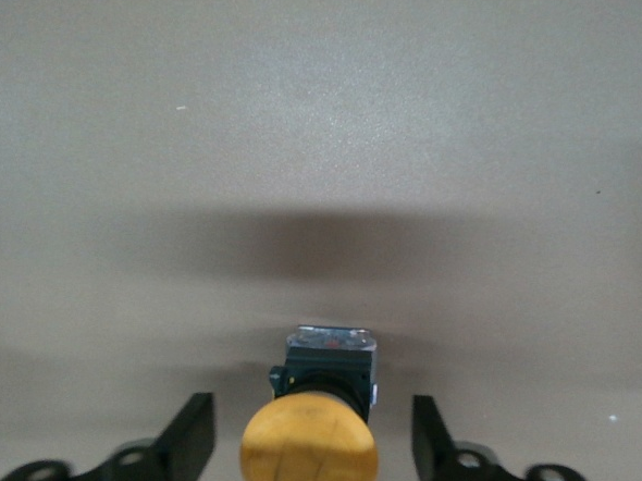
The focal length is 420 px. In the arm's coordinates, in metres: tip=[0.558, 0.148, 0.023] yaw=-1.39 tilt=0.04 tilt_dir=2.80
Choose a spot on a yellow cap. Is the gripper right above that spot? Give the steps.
Yellow cap: pixel (309, 453)
Going straight down, the gripper lands at: (316, 412)
Gap right in the picture ≈ 0.002 m
Gap up in the picture ≈ 0.016 m (measured in the arm's xy plane; from this camera angle, the point appears below the landing spot)
Picture right, in the arm's axes = (cos(yaw), sin(yaw)) = (cos(-1.39), sin(-1.39)) = (0.180, -0.984)
Picture up, in the arm's axes = (-sin(yaw), cos(yaw)) = (0.984, 0.180)
Move = gap right * picture right + gap up * picture up = 0.002 * (0.180, -0.984) + 0.016 * (0.984, 0.180) = (0.016, 0.001) m
Goal = tip + move = (0.558, 0.148) + (0.016, 0.001) = (0.574, 0.149) m
Length of the move = sqrt(0.016^2 + 0.001^2) = 0.016 m
Lined up (within 0.02 m)? 0.016 < 0.02, so yes
